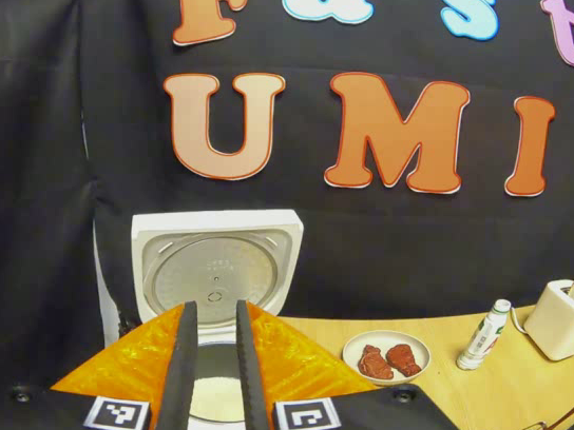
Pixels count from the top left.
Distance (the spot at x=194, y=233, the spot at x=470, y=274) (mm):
814
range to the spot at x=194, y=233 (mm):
420
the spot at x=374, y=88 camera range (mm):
744
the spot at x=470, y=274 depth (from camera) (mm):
868
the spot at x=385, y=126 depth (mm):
772
